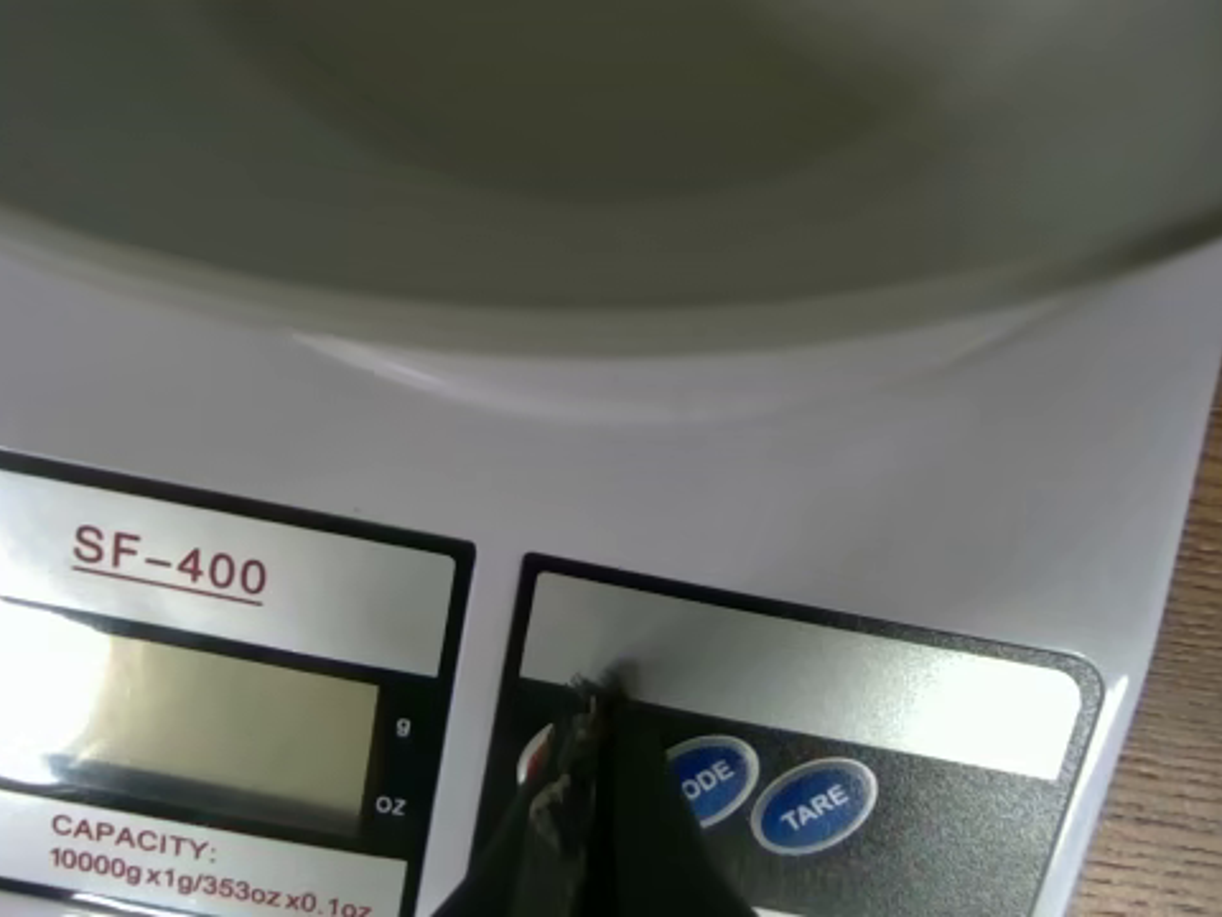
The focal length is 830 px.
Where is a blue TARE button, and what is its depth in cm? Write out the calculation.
Location: (818, 808)
Edge pixels: (759, 840), (871, 773)
Size in pixels = sqrt((871 - 759)^2 + (840 - 773)^2) = 131 px
Real size ≈ 1.6 cm
Depth = focal length * real size / size in pixels = 830 * 1.6 / 131 = 10.1 cm
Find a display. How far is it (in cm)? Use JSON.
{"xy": [148, 714], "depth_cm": 9.9}
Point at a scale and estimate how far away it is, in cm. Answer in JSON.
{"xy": [566, 436], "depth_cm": 9.3}
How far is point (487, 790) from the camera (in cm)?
10.0
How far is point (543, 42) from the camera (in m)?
0.10
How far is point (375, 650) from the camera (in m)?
0.10
